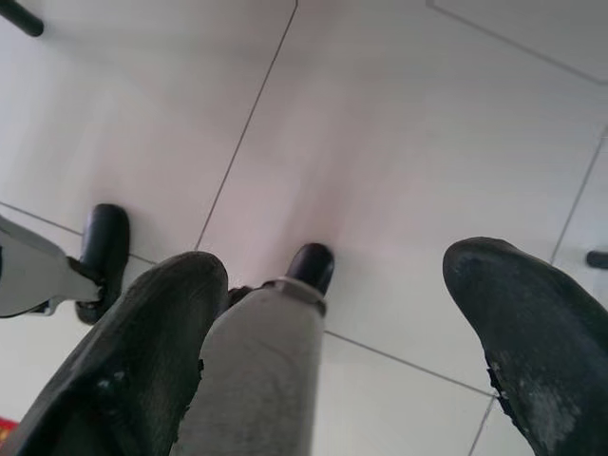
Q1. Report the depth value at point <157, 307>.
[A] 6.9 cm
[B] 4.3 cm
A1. A

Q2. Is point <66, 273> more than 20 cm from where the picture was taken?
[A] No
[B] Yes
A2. B

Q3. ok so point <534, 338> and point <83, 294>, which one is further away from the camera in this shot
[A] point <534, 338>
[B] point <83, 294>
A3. B

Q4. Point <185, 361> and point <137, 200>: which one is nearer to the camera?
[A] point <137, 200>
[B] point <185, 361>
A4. B

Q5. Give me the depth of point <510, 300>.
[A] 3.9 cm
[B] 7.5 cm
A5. B

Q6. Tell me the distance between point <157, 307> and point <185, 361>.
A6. 1.5 cm

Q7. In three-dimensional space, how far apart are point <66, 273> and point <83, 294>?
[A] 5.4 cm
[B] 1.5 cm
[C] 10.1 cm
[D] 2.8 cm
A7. A

